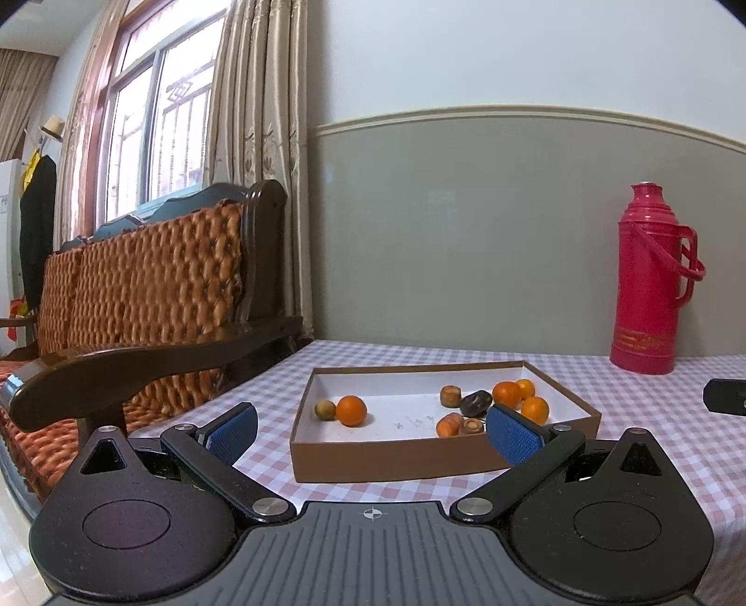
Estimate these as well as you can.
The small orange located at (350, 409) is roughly 3.6 centimeters across.
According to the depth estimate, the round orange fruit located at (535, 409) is 36.9 centimeters from the camera.
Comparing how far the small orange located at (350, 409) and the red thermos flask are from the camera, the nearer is the small orange.
